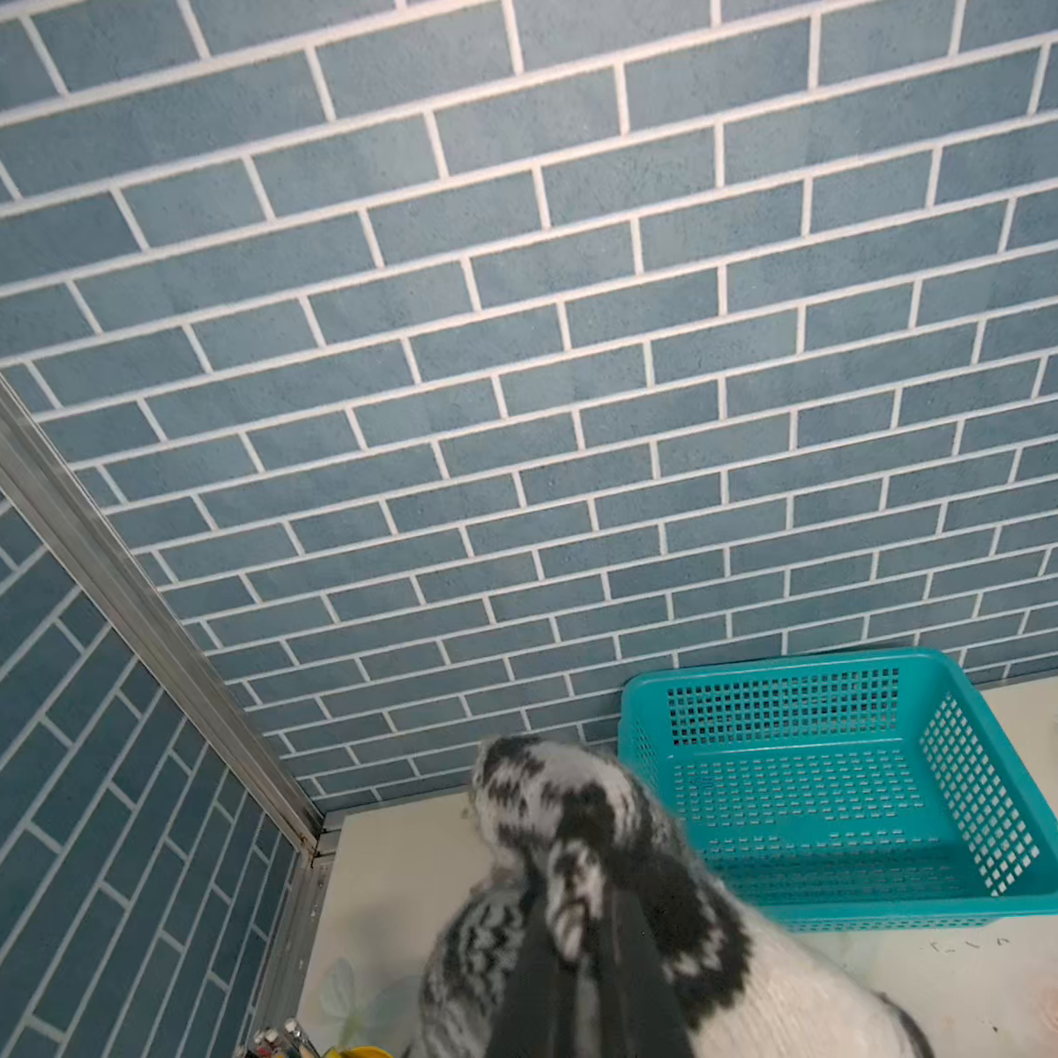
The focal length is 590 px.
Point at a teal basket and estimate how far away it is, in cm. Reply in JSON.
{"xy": [845, 784], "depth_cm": 65.1}
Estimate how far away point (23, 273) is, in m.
0.410
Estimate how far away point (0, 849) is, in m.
0.413
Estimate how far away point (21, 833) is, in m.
0.430
